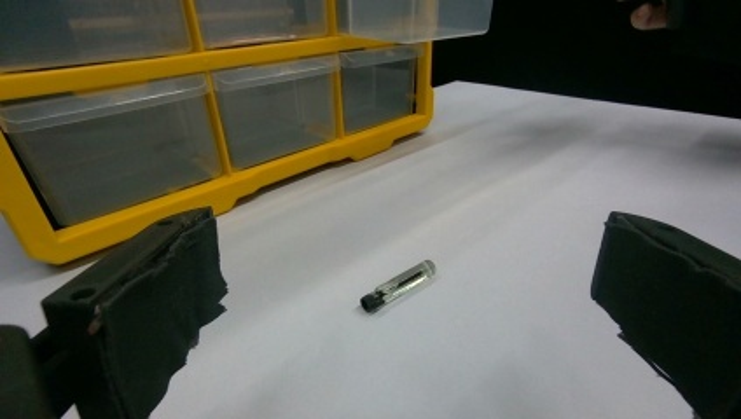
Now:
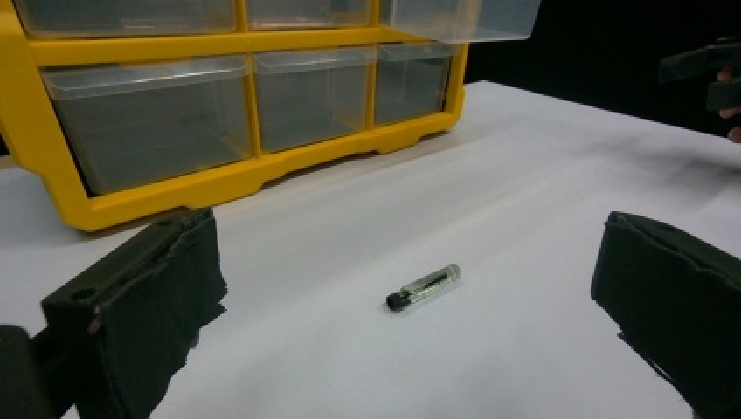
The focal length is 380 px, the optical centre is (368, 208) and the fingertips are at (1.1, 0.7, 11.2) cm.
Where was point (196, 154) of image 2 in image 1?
[166, 178]
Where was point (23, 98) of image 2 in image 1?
out of view
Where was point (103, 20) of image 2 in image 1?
[57, 51]
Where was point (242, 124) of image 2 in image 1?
[209, 144]
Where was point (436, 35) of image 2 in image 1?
[395, 38]
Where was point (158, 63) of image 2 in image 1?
[114, 89]
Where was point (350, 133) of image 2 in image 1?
[322, 142]
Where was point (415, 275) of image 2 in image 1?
[388, 274]
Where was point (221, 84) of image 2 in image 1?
[186, 107]
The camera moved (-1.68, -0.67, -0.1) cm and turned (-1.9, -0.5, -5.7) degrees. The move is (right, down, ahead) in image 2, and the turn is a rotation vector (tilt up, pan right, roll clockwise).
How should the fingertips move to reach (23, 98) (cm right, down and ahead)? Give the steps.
Match in image 1: out of view, so can't triangulate
Depth by eye ≈ 19.6 cm
Right of the camera ≈ -18.0 cm
Down from the camera ≈ -5.8 cm
Offset = (right, down, depth) − fingertips = (-18.0, -5.8, 19.6) − (1.1, 0.7, 11.2) = (-19.1, -6.5, 8.4) cm
Between the fingers? no
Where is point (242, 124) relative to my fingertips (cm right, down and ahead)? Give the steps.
Match in image 1: (209, 144)
Lens distortion: small
With the camera's turn undone = (209, 144) rotated by (1.9, 0.5, 5.7) degrees = (220, 116)
Shift in x = 220 − 242 = -22 px
Pixels from centre = 220 − 368 = -148 px
Depth = (focal length × move right − pixels from centre × move ahead) ÷ shift = (380 × (-1.68) − (-148) × (-0.1)) ÷ (-22) = (-638.4 − 14.8) ÷ (-22) = -653.2 ÷ (-22) = 29.7 cm
Right of the camera ≈ -10.0 cm
Down from the camera ≈ -6.6 cm
Offset = (right, down, depth) − fingertips = (-10.0, -6.6, 29.7) − (1.1, 0.7, 11.2) = (-11.1, -7.3, 18.5) cm
Between the fingers? no
